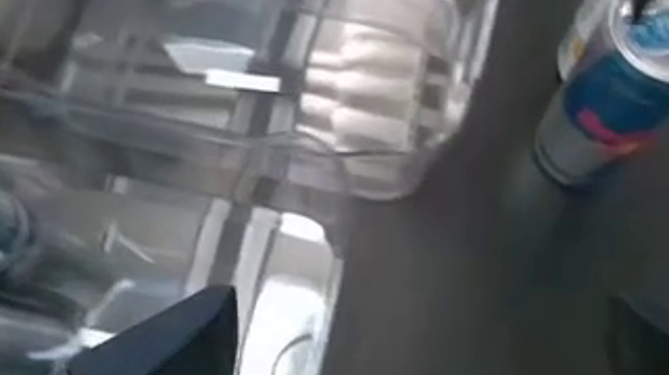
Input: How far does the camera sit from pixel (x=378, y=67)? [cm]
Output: About 42 cm.
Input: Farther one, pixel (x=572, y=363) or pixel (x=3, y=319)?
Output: Pixel (x=572, y=363).
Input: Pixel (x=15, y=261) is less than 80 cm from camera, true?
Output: Yes.
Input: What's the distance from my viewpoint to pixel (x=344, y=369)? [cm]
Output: About 37 cm.
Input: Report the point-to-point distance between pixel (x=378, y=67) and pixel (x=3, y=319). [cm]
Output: About 25 cm.
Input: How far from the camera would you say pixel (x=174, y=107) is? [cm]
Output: About 42 cm.
